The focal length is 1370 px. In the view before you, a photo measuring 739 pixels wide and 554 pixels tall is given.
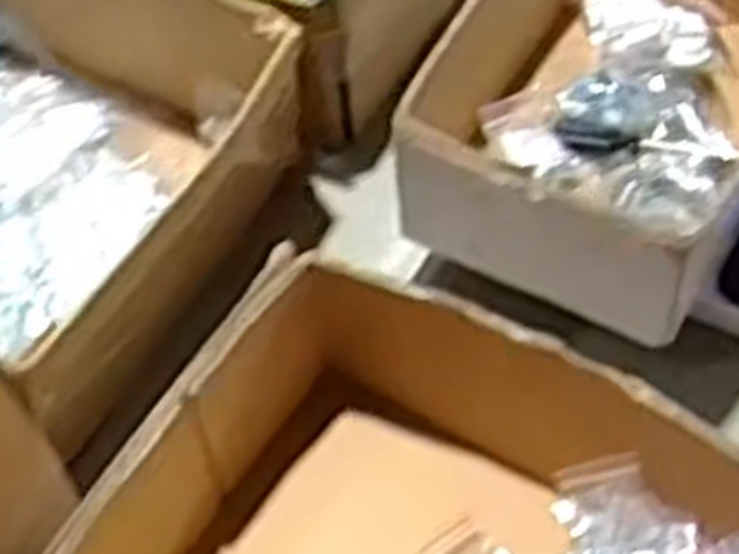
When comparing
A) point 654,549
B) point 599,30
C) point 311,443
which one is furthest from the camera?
point 599,30

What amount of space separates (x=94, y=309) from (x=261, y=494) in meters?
0.123

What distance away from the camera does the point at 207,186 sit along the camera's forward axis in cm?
70.9

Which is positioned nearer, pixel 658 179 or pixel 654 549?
pixel 654 549

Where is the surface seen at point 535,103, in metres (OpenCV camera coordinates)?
(0.094, -0.098, 0.773)

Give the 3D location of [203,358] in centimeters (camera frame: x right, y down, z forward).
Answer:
(-7.4, 3.7, 62.6)

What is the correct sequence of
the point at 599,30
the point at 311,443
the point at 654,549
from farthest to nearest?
the point at 599,30
the point at 311,443
the point at 654,549

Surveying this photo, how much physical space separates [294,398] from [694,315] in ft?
0.724

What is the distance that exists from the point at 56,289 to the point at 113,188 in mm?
87

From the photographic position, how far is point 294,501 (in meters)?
0.693

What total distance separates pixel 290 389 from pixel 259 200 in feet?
0.433

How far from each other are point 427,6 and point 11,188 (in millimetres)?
264

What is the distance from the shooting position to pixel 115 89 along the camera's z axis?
2.740 feet

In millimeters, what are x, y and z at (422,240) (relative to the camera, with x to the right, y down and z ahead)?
(29, -20, 742)

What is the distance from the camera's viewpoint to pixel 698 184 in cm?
73.5

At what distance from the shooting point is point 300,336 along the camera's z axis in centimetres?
68.0

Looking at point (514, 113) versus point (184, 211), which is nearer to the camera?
point (184, 211)

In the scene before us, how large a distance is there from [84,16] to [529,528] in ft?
1.288

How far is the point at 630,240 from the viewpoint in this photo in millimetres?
642

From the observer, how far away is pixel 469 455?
69.8 centimetres

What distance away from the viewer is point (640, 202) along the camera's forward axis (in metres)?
0.725

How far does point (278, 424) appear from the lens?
0.698 metres
